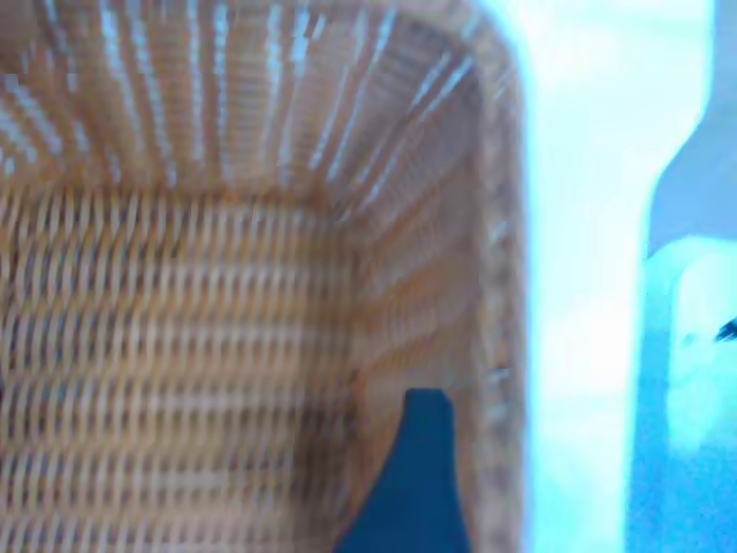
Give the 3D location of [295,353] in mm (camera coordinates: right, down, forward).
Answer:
(-39, 32, 336)

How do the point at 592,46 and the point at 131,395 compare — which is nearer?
the point at 131,395

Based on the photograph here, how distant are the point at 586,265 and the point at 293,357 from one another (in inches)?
6.91

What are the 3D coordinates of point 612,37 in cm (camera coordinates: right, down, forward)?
(14.6, -15.5, 44.3)

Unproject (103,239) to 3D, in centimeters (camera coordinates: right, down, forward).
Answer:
(-12.7, -2.2, 32.9)

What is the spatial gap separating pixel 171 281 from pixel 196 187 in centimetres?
4.8

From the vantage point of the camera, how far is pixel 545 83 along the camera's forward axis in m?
0.42

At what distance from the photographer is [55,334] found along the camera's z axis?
317mm

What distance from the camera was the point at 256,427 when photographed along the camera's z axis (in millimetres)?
324

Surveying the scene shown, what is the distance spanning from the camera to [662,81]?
1.456ft

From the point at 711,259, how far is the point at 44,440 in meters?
0.37

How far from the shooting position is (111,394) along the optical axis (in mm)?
316

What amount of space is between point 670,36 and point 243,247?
12.21 inches

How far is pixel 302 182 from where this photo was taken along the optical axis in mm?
344

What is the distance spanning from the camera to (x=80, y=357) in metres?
0.32

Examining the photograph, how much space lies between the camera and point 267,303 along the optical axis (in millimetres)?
339

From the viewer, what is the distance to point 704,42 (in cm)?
46.1

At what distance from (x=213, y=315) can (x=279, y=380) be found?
4.4 centimetres

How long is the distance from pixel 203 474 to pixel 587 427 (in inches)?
7.73
